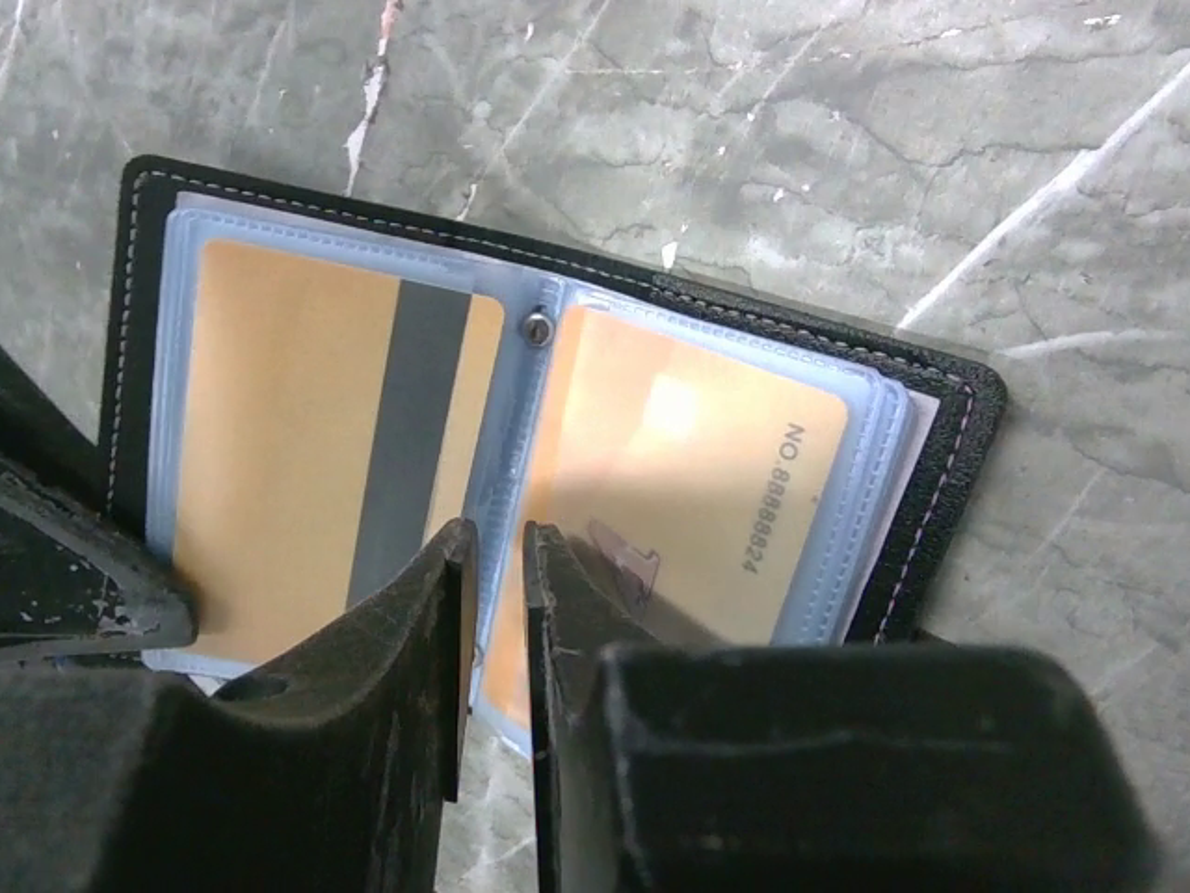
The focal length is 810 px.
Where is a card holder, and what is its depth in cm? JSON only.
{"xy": [393, 371], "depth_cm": 14.6}
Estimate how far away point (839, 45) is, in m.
0.12
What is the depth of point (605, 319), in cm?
14.0
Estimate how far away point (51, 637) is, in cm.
15.4
